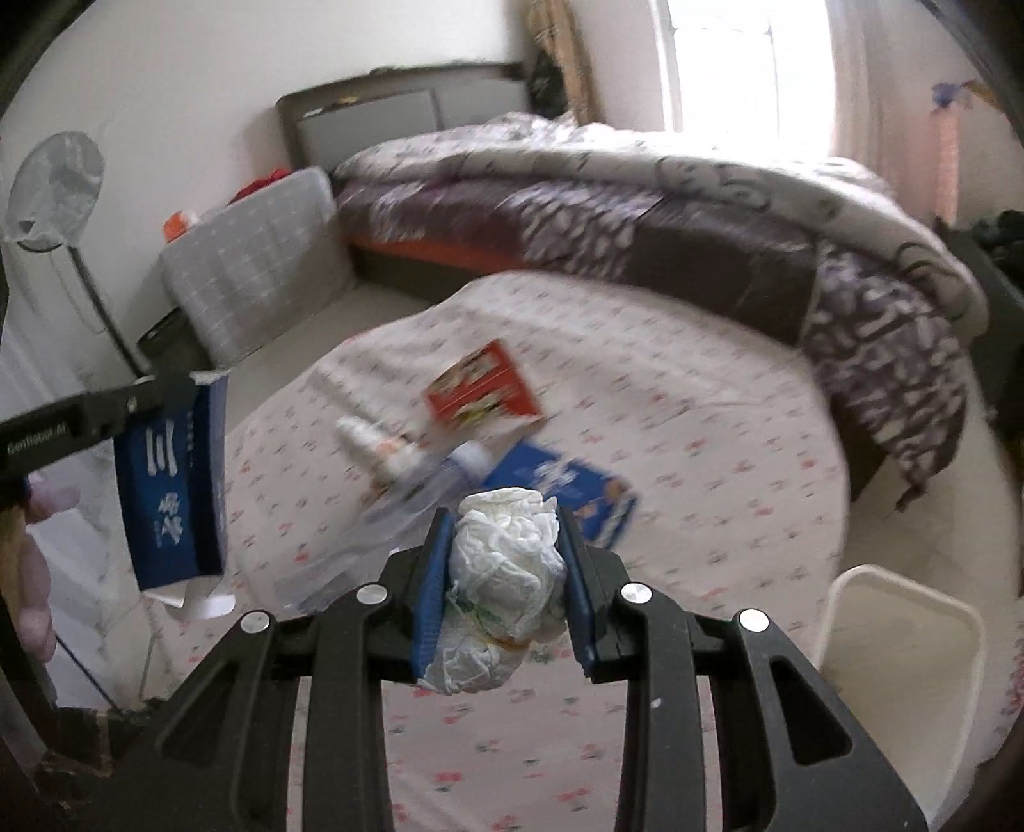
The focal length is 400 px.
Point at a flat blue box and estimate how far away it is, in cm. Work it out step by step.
Position in the image: (576, 487)
Endpoints: (504, 458), (629, 523)
Apparent size = sqrt((629 - 504)**2 + (523 - 458)**2) = 141 px
Physical size ~ 10.5 cm
Distance from the camera = focal length * physical size / apparent size = 400 * 10.5 / 141 = 29.8 cm
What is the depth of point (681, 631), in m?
0.061
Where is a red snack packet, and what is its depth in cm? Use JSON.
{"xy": [484, 391], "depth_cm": 32.8}
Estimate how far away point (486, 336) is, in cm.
45.9
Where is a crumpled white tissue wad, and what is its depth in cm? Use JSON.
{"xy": [503, 576], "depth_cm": 8.9}
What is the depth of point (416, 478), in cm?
28.6
